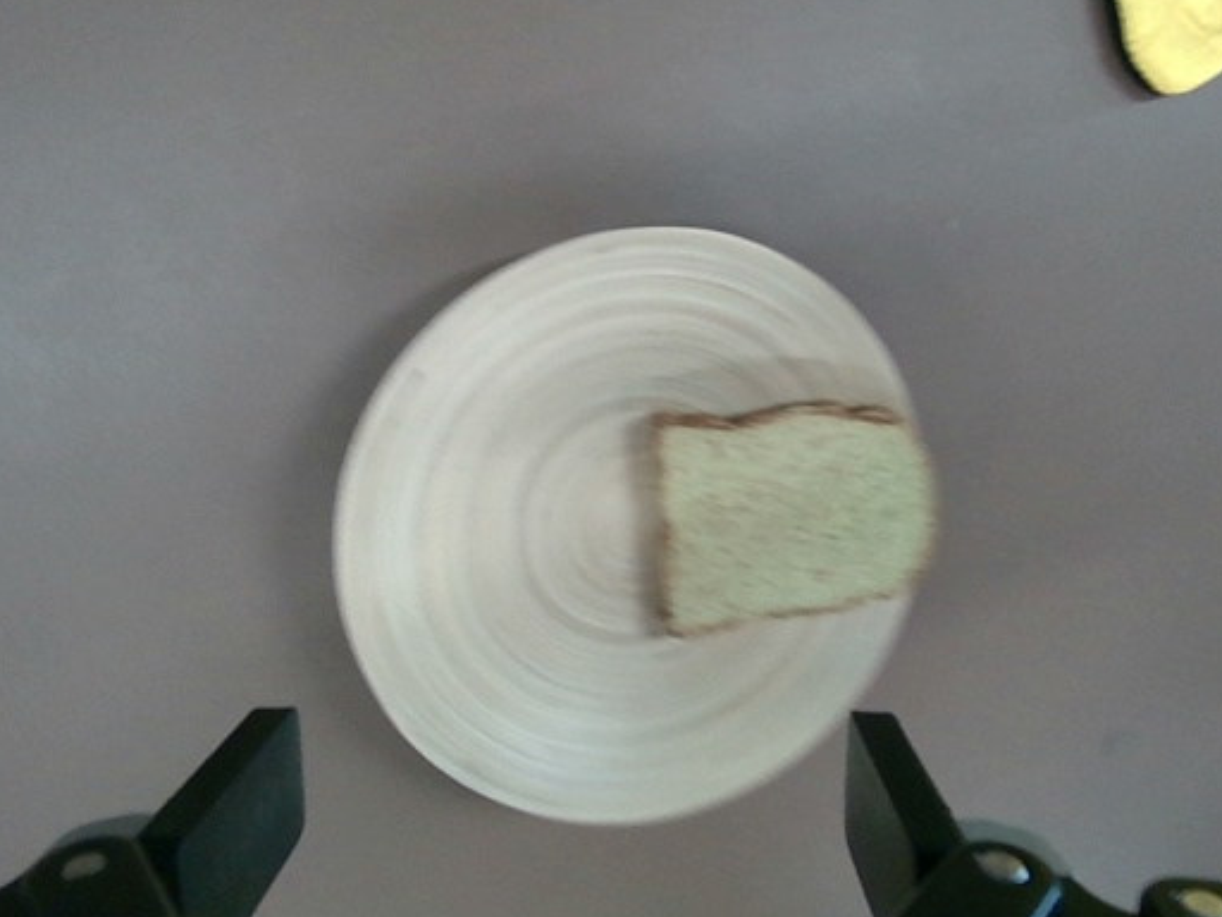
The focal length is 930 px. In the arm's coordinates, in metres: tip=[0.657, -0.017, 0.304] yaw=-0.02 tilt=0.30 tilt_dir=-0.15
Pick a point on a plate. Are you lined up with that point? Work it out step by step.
Plate: pixel (495, 514)
Spot straight below the gripper: (431, 479)
Offset right in the picture ≈ 0.031 m
Offset up in the picture ≈ -0.021 m
Picture right, in the arm's axes = (cos(yaw), sin(yaw)) = (cos(-0.02), sin(-0.02)) = (1.000, -0.020)
Picture up, in the arm's axes = (-sin(yaw), cos(yaw)) = (0.020, 1.000)
Move = offset right × picture right + offset up × picture up = 0.031 × (1.000, -0.020) + (-0.021) × (0.020, 1.000) = (0.031, -0.022) m
Goal = tip + move = (0.657, -0.017) + (0.031, -0.022) = (0.688, -0.039) m
Distance to move = √(0.031² + (-0.022)²) = 0.038 m
Lined up (within 0.02 m)? 0.038 ≥ 0.02, so no
